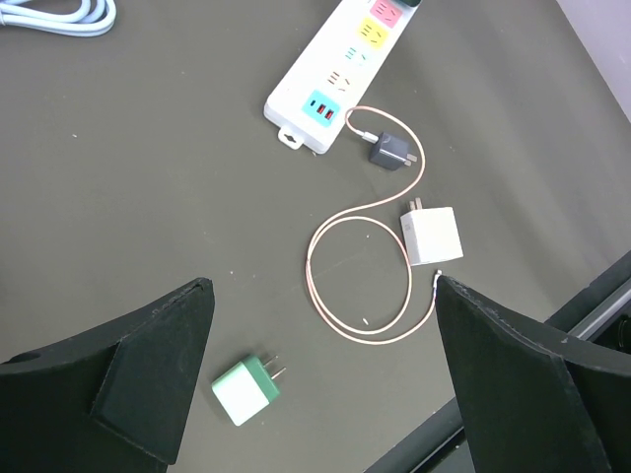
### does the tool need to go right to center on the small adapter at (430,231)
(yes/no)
yes

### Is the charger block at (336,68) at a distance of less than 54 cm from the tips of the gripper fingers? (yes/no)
yes

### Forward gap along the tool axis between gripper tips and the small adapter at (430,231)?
The small adapter at (430,231): 18.8 cm.

